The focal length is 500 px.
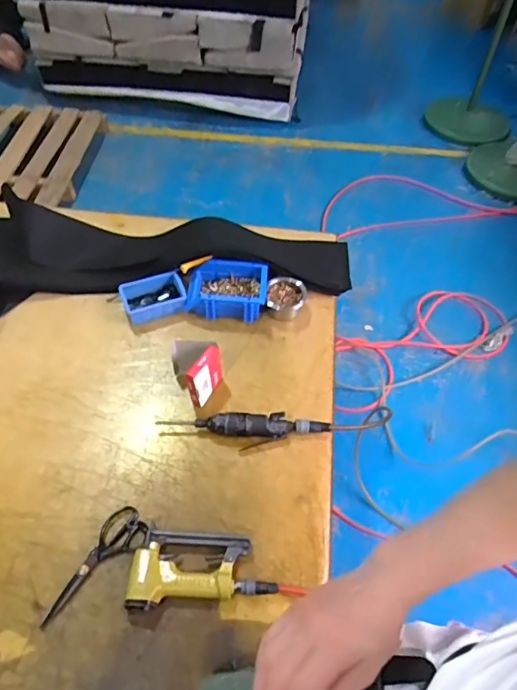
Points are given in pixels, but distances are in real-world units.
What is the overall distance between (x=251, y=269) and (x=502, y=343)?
45.04 inches

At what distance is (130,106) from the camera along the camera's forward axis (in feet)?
8.394

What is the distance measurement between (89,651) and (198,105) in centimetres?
234.1

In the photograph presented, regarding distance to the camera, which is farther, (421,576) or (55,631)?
(55,631)

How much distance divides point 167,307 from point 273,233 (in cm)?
37.4

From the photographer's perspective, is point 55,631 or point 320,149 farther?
point 320,149

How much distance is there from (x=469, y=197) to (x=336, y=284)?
4.710ft

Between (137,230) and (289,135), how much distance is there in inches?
59.76

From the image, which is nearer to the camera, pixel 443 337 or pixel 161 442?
pixel 161 442

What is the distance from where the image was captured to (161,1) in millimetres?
2178

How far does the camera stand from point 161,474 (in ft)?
3.156

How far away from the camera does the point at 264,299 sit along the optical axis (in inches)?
44.99

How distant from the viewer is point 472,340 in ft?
6.122

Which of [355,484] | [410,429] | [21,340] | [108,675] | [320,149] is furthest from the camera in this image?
[320,149]

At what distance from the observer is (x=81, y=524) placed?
2.944 feet

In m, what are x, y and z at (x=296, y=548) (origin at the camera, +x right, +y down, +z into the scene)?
(0.067, 0.365, 0.901)

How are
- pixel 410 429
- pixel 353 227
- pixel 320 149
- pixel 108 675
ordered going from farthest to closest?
pixel 320 149 > pixel 353 227 > pixel 410 429 > pixel 108 675

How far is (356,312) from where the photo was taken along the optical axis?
74.49 inches

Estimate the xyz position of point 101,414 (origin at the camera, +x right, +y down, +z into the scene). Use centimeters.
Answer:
(-32.2, 14.2, 102.9)

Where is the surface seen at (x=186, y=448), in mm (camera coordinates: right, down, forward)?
(-142, 204, 993)

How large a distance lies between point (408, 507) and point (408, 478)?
85 millimetres

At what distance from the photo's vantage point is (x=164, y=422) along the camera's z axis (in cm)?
101.8

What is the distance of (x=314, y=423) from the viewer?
3.357ft
